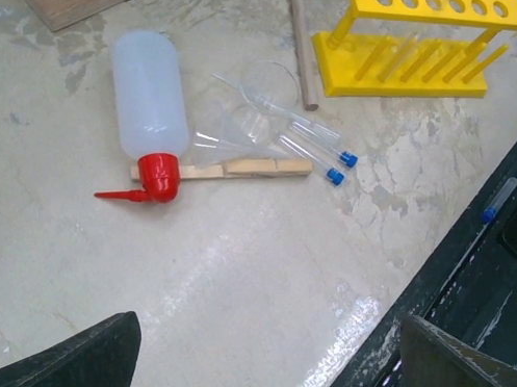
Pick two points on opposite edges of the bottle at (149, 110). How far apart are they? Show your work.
Actual span ≈ 14.8 cm
Edges: (141, 200), (157, 34)
Apparent span = √((157 - 141)² + (200 - 34)²) = 167 px
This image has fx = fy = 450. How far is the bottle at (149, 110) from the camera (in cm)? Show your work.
Depth = focal length · actual span / apparent span = 450 · 14.8 / 167 = 39.9 cm
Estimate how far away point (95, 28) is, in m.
0.43
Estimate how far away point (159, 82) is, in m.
0.39
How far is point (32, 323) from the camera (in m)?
0.35
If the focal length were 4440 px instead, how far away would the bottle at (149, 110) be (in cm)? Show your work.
Depth = focal length · actual span / apparent span = 4440 · 14.8 / 167 = 393.5 cm
